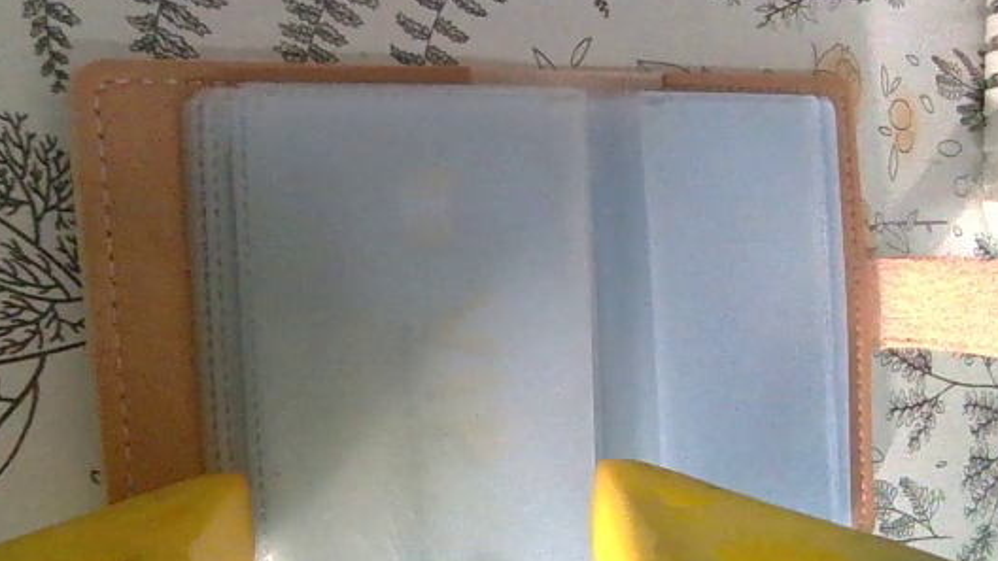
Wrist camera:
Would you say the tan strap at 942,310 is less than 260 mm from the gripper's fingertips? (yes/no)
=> Yes.
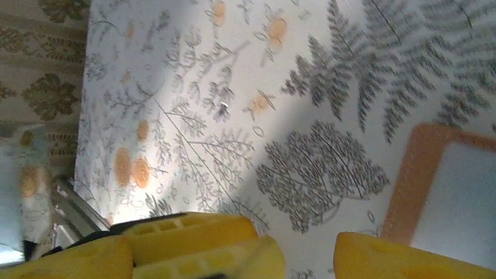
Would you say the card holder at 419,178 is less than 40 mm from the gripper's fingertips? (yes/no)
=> No.
